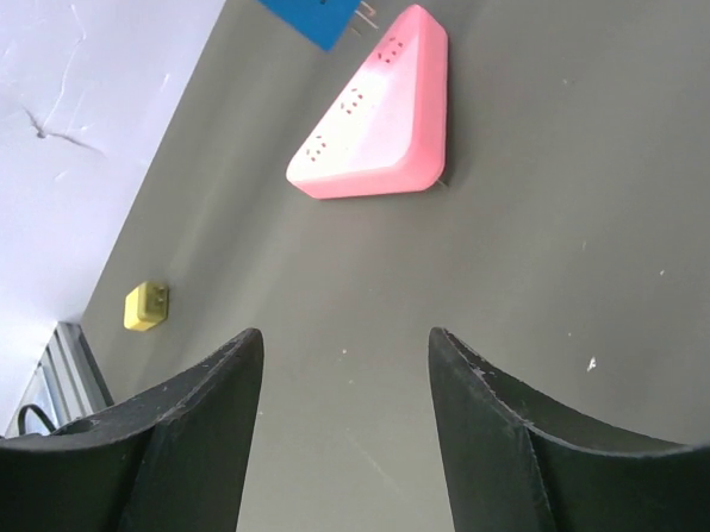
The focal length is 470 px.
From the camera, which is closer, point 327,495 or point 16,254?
point 327,495

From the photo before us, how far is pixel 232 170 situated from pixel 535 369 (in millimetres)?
360

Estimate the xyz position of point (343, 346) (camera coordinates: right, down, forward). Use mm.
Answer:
(-8, 56, 319)

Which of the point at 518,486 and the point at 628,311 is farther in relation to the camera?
the point at 628,311

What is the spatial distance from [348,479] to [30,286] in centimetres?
60.3

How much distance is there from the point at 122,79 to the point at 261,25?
0.23 metres

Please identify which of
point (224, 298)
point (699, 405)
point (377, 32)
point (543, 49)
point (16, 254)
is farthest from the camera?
point (16, 254)

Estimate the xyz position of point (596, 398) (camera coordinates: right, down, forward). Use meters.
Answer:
(0.111, 0.061, 0.211)

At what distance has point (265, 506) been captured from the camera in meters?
0.33

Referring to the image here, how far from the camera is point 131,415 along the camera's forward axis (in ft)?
0.26

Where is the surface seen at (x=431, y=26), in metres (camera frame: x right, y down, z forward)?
(0.052, -0.161, 0.316)

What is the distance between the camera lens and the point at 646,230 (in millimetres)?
217

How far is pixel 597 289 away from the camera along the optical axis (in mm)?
224

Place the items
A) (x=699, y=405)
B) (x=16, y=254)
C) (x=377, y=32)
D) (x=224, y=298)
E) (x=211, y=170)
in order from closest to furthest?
(x=699, y=405) < (x=377, y=32) < (x=224, y=298) < (x=211, y=170) < (x=16, y=254)

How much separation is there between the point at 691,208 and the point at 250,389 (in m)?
0.20

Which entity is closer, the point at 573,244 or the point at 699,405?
the point at 699,405

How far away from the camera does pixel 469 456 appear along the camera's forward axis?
0.10m

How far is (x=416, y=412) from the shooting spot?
270mm

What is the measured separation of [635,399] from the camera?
0.20 meters

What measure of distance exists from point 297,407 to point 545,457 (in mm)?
291

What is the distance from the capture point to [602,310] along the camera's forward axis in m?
0.22

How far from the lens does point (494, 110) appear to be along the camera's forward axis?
0.29m

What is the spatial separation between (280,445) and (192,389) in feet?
0.86
